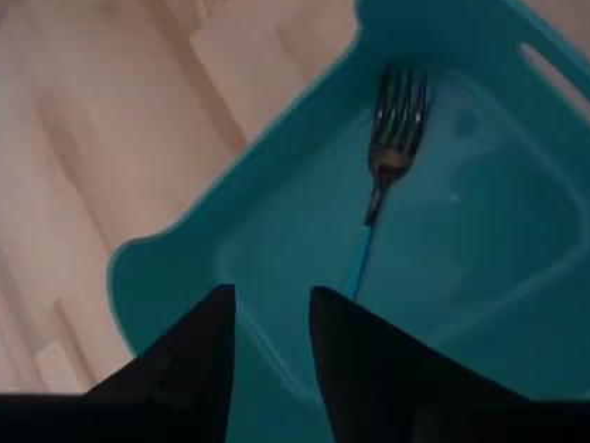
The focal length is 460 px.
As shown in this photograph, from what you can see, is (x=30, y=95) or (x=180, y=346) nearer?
(x=180, y=346)

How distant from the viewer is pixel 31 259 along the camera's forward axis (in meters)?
0.35

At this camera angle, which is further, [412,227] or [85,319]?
[85,319]

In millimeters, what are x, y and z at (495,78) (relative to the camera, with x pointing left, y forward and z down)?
(-84, 206, -60)

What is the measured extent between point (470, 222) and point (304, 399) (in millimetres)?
133

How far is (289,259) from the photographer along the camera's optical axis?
263 millimetres

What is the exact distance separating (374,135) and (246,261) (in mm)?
103

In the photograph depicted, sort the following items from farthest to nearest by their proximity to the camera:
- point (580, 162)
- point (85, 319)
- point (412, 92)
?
1. point (85, 319)
2. point (412, 92)
3. point (580, 162)

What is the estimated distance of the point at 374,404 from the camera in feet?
0.23

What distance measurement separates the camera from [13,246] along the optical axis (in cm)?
36.4

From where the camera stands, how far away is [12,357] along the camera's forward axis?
379mm

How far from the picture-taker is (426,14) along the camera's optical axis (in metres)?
0.18

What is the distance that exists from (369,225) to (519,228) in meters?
0.07

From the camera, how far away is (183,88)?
283 millimetres

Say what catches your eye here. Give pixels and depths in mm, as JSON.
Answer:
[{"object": "blue handle", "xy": [360, 256], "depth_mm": 246}, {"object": "teal tray", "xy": [518, 72], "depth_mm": 184}]

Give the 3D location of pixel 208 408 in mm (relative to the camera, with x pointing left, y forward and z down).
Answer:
(12, 63, 26)

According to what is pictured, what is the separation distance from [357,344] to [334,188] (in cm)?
17.6

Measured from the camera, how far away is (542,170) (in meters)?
0.21
